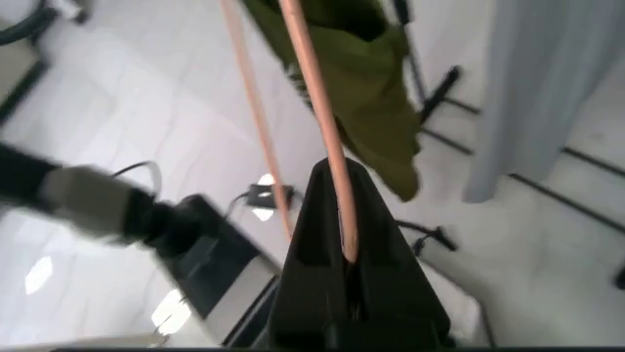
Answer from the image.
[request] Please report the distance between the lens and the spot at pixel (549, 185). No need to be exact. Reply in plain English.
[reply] The spot at pixel (549, 185) lies at roughly 94 cm from the camera.
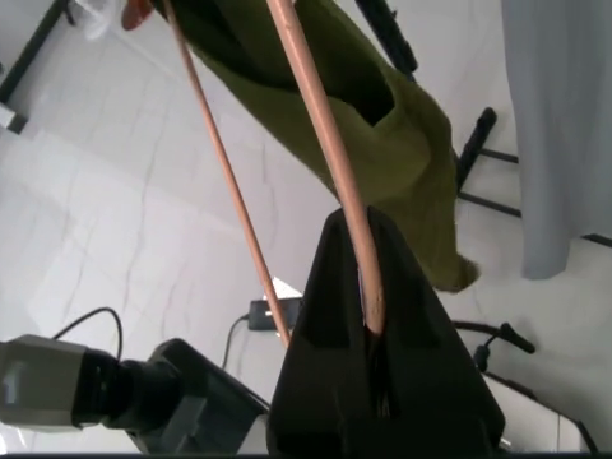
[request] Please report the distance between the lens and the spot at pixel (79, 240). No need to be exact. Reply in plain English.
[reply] The spot at pixel (79, 240) lies at roughly 218 cm from the camera.
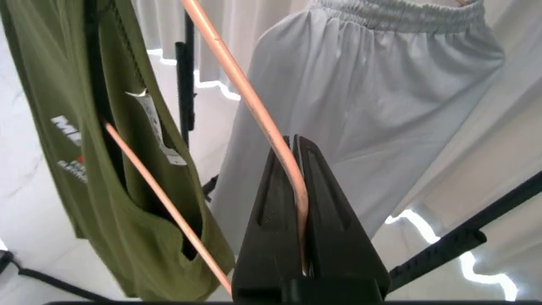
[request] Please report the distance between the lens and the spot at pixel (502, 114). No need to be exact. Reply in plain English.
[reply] The spot at pixel (502, 114) lies at roughly 90 cm from the camera.
